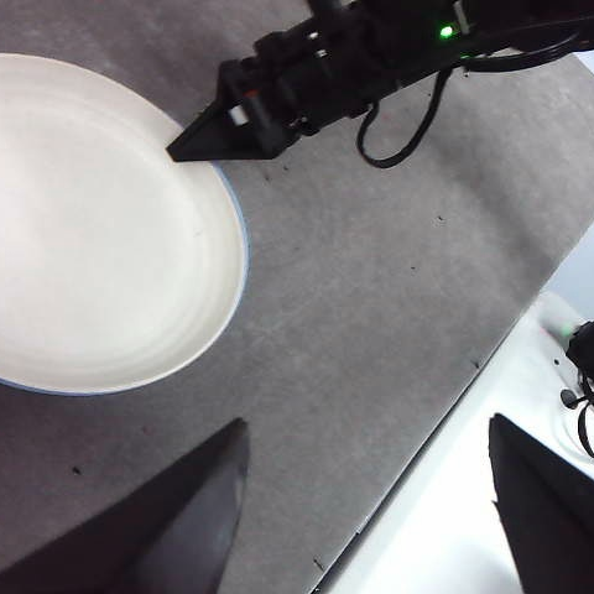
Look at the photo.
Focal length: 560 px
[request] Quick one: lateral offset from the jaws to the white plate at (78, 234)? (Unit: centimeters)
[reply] 17.2 cm to the left.
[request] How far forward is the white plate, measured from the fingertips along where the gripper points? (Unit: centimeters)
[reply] 21.9 cm.
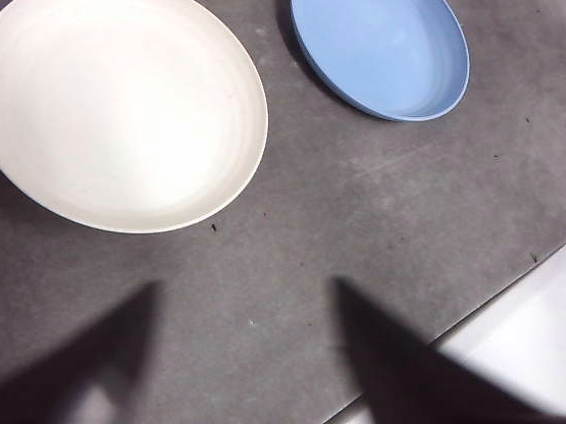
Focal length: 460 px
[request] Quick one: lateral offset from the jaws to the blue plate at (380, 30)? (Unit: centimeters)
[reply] 13.6 cm to the right.
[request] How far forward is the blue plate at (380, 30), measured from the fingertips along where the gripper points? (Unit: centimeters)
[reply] 39.6 cm.
